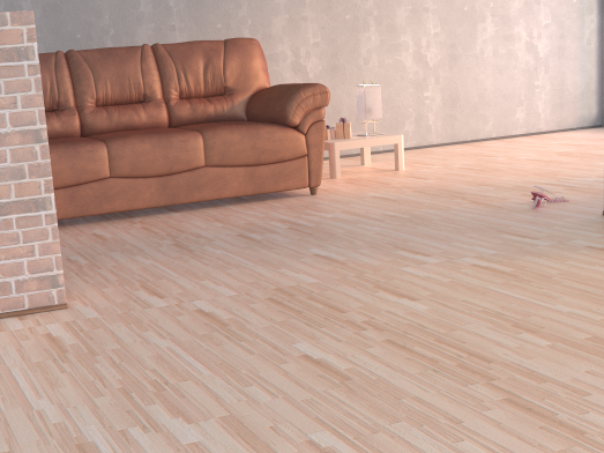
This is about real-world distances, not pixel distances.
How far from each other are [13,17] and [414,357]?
1.79 meters

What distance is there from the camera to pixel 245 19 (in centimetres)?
768

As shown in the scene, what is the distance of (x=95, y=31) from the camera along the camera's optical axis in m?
7.22

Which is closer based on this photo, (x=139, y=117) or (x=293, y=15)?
(x=139, y=117)

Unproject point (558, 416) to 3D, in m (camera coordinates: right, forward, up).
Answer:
(0.58, 2.35, -0.43)

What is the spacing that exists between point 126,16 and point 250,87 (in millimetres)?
1281

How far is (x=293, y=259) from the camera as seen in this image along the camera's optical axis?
4.31 metres

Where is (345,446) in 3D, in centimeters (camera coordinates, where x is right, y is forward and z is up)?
(10, 223, -48)

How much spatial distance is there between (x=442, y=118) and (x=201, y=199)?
3.21m

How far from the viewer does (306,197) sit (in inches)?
241

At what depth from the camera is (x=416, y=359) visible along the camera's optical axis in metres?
2.83

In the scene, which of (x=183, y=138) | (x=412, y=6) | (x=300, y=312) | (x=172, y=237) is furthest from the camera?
(x=412, y=6)

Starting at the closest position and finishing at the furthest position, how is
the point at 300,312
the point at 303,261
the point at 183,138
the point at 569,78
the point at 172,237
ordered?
the point at 300,312
the point at 303,261
the point at 172,237
the point at 183,138
the point at 569,78

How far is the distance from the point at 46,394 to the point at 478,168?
4.68 m

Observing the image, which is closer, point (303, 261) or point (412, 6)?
point (303, 261)

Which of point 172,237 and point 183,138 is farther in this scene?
point 183,138

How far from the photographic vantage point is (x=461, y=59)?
849cm

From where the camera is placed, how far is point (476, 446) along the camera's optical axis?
2.20m

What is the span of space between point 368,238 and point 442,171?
2.32 m

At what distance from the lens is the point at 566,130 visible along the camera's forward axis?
9004 millimetres

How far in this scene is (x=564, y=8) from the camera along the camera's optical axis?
883cm

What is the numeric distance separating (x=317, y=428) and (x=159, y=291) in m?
1.62

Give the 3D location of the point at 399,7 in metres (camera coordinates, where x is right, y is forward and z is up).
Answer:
(0.74, 8.19, 1.70)
